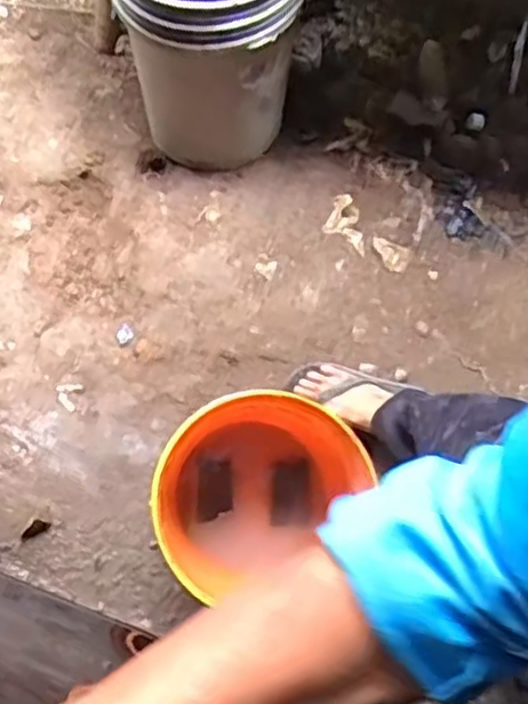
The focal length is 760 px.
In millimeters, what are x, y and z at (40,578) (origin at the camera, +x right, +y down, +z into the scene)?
(-396, 402, 1315)

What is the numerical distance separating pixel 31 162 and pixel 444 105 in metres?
0.788

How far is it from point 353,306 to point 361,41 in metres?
0.526

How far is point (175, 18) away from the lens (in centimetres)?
106.7

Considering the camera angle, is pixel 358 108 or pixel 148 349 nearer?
pixel 148 349

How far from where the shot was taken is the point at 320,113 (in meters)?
1.476

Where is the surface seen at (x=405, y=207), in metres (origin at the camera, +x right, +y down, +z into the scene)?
(0.267, -0.275, 1.466)

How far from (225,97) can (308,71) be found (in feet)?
0.964

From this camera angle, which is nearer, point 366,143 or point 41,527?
point 41,527

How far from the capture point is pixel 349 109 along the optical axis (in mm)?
1508

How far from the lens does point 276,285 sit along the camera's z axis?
1.391 m

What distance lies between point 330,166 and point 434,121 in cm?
21.2

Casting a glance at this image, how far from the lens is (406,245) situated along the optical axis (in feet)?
4.641

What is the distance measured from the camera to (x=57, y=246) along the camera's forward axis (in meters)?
1.428

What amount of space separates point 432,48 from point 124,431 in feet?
2.881

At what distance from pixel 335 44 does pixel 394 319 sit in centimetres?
55.8

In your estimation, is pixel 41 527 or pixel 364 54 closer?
pixel 41 527

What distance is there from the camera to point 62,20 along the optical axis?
150.5 centimetres

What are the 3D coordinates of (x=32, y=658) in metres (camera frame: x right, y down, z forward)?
(-0.215, 0.285, 0.689)

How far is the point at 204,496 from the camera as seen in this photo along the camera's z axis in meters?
1.314

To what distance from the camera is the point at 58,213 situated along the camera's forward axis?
143.4 centimetres
